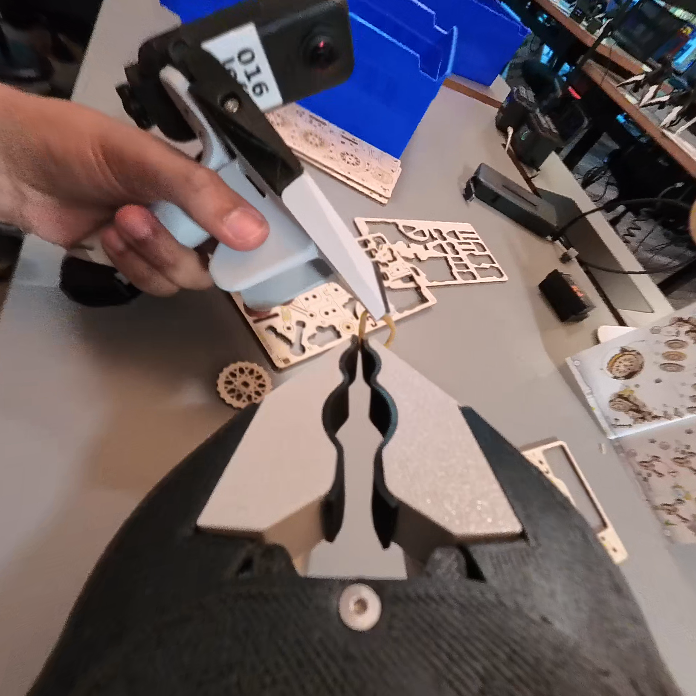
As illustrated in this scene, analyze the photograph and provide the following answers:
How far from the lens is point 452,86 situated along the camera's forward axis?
697 millimetres

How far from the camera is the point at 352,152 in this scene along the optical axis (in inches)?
16.12

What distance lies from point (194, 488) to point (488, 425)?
0.070 metres

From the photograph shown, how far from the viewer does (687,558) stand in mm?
256

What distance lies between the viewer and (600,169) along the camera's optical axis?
5.598 feet

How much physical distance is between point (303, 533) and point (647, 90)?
236.9cm

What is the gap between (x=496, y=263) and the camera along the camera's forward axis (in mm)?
397

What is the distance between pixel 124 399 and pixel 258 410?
5.35 inches

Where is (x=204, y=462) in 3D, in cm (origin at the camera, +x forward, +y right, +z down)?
(7.7, -3.2, 2.6)

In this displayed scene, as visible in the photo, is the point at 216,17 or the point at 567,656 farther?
the point at 216,17

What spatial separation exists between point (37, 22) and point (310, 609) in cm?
117.7

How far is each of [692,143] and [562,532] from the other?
2151 mm

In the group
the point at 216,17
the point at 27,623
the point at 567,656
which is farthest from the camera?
the point at 216,17

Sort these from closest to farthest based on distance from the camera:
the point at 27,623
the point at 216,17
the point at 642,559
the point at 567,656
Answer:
1. the point at 567,656
2. the point at 27,623
3. the point at 216,17
4. the point at 642,559

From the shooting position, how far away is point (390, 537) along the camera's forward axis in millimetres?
73

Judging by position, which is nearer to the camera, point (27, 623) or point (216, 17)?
point (27, 623)

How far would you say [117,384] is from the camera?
0.192 metres

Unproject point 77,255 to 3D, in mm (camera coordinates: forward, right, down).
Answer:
(188, -140, -47)

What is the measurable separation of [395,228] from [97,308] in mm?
273

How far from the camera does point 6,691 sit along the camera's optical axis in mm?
120

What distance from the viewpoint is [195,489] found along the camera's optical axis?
2.79 inches

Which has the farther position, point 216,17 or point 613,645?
point 216,17

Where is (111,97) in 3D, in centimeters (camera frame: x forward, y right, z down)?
(32.2, -20.4, -21.5)
